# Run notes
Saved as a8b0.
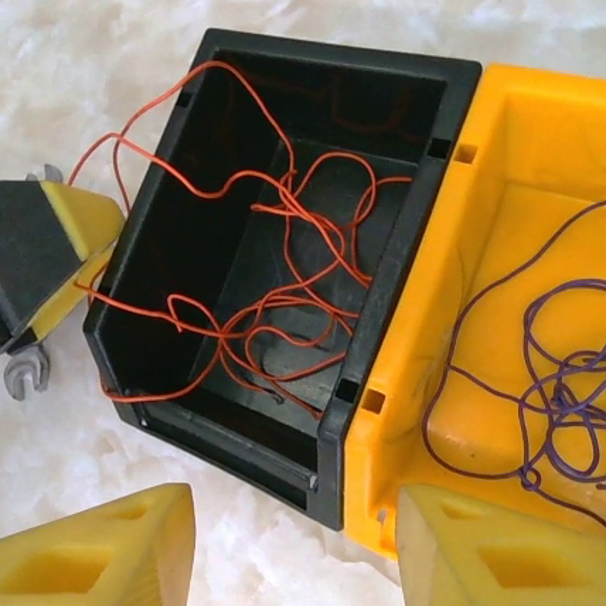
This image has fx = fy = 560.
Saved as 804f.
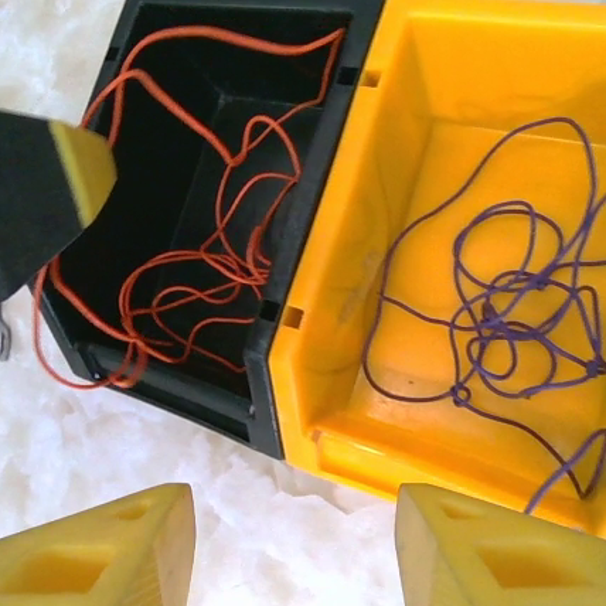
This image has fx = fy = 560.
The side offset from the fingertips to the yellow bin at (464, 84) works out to seven centimetres to the right.
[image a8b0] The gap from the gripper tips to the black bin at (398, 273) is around eleven centimetres.
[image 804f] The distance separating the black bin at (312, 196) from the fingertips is twelve centimetres.
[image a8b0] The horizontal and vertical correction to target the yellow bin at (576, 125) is ten centimetres to the right and four centimetres up.
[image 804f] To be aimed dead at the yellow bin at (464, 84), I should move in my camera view up.
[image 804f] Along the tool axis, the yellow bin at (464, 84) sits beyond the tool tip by seventeen centimetres.
